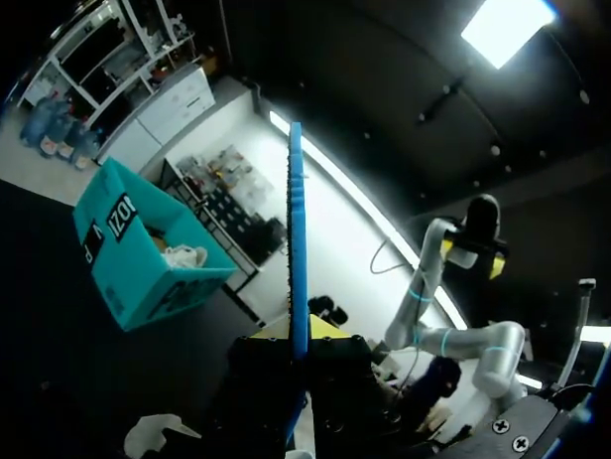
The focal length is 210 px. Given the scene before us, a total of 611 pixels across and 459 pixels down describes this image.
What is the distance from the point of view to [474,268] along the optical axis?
298.9 centimetres

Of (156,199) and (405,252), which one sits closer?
(156,199)

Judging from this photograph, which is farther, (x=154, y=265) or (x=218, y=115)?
(x=218, y=115)

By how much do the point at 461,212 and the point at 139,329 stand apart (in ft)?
9.570

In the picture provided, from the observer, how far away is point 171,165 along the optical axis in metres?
2.762

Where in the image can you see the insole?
(299, 243)

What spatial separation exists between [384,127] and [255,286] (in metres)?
3.012

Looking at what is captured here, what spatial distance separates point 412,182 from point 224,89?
353.6 cm

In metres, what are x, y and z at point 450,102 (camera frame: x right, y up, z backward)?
(1.489, 1.315, -1.466)

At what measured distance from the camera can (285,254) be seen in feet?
10.342

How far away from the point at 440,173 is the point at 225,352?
2967 millimetres

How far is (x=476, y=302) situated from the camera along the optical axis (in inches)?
116.96

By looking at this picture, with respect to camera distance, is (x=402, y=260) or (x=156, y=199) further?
(x=402, y=260)

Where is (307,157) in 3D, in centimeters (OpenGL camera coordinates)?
(4.6, 125.4, -350.9)

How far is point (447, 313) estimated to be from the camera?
122.08 inches

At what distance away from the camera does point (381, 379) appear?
2.583 m

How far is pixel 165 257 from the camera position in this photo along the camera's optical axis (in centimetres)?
38.4

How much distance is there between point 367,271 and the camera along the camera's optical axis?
325.9 centimetres
